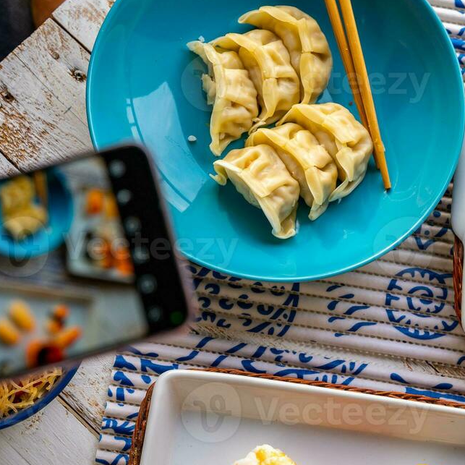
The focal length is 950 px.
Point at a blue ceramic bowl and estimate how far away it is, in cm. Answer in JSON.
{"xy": [179, 109], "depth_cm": 58.9}
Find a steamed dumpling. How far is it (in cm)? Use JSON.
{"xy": [226, 95], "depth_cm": 57.6}
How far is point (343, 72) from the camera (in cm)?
60.6
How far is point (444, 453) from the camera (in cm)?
57.7
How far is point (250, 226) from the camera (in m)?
0.58
